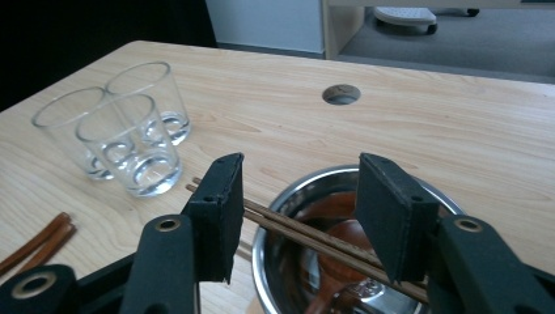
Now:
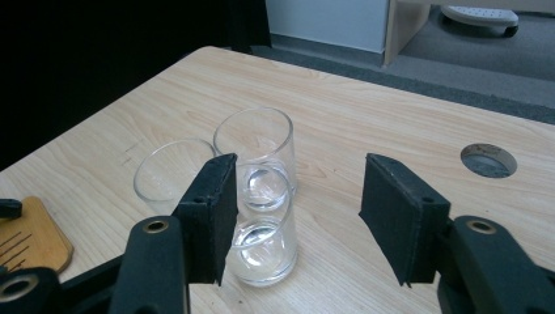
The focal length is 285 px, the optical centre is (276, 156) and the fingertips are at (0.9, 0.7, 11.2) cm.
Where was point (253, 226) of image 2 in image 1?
[147, 157]
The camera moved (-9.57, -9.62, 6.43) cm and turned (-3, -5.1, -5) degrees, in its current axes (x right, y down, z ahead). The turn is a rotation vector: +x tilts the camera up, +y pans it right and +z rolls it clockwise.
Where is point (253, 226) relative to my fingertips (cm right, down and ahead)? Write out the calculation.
Same point in image 1: (147, 157)
Lens distortion: small
Without the rotation = (147, 157) rotated by (3, 5.1, 5) degrees = (177, 132)
Disparity in y = 132 - 226 = -94 px
Pixels from centre = 132 - 156 = -24 px
Depth = (focal length × move down - pixels from centre × move ahead) / disparity = (285 × (-9.62) - (-24) × 6.43) / (-94) = (-2741.7 - (-154.32)) / (-94) = -2587.38 / (-94) = 27.5 cm
Right of the camera = (x - centre x) × depth / focal length = (253 - 276) × 27.5 / 285 = -2.2 cm
Down from the camera = (y - centre y) × depth / focal length = (226 - 156) × 27.5 / 285 = 6.8 cm
From the fingertips = (right, down, depth) - fingertips = (-2.2, 6.8, 27.5) - (0.9, 0.7, 11.2) = (-3.1, 6.1, 16.3) cm
Between the fingers? no
